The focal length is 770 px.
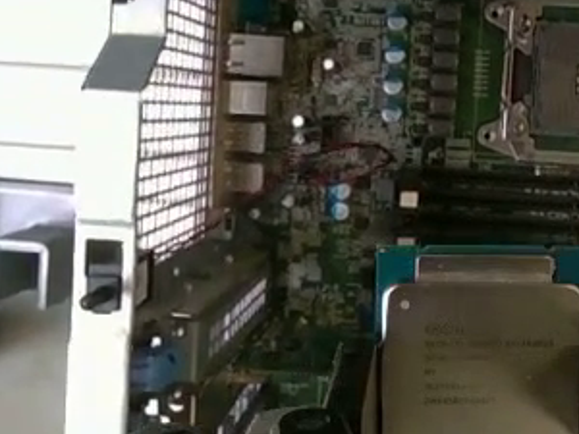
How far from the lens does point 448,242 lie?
33.7 cm

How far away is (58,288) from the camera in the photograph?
0.372m

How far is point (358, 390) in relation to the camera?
13.7 cm

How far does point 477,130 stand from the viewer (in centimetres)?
33.5

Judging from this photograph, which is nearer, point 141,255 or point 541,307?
point 541,307

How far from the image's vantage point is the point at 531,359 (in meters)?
0.158

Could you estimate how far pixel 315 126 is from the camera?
1.141 feet

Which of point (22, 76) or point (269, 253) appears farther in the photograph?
point (22, 76)

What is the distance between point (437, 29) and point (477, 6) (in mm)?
22

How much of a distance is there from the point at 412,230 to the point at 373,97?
63 mm

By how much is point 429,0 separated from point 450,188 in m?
0.085

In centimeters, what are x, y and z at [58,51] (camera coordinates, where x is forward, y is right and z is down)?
(39.2, -11.2, -8.2)

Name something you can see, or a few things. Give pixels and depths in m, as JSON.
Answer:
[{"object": "cpu", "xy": [485, 371], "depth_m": 0.160}]

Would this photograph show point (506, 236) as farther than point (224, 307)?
Yes

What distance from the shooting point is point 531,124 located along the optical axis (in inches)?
12.89

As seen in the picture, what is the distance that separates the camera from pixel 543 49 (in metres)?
0.323

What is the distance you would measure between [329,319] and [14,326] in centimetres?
15.9

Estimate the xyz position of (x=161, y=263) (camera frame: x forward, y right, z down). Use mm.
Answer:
(284, -44, 16)
